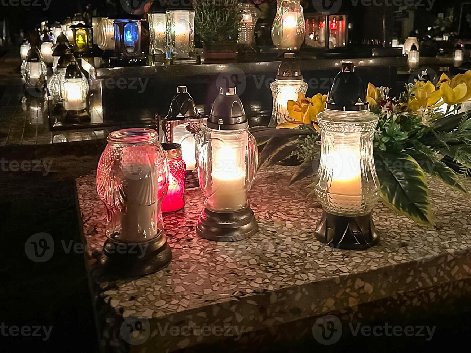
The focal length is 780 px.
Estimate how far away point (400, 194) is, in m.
1.07
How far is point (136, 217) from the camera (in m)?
0.97
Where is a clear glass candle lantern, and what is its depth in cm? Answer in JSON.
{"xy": [347, 165], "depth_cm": 103.8}
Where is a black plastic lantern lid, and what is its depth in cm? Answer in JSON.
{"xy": [347, 91], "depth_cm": 100.9}
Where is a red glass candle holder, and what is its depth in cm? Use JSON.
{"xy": [175, 178], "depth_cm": 117.1}
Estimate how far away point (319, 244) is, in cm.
106.8
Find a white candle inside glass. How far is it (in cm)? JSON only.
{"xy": [228, 175], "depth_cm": 106.8}
